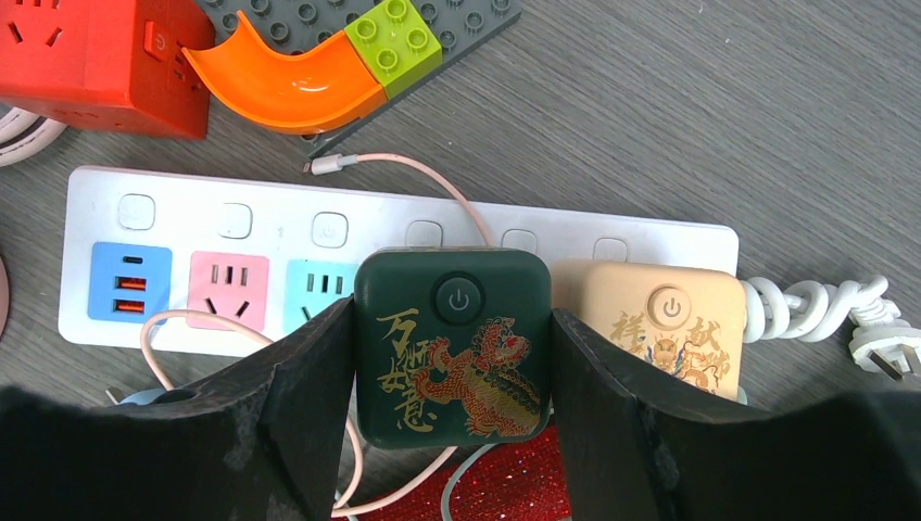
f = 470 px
Suppose the image is rotated 180 degrees. Which of the red cube socket or the white power strip would end up nearer the bottom edge? Format: JSON
Answer:
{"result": "the red cube socket"}
From the camera's view, can you rule out the white power strip being to the left of the dark green plug? Format: JSON
Answer:
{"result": "no"}
For a time-of-flight sensor at the lens, would the white power strip or the dark green plug return its echo later? Answer the white power strip or the dark green plug. Format: JSON
Answer:
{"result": "the white power strip"}
With the origin at the dark green plug and x increasing to the right in the image, is the red cube socket's x coordinate negative or positive? Format: JSON
Answer:
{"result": "negative"}
For the quickest grab of the red cube socket, should the gripper parked at the right or left edge of the picture be used? Format: JSON
Answer:
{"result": "left"}
Which direction, right or left, would you tug the white power strip to get it nearer the middle of the image? Format: JSON
Answer:
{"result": "right"}
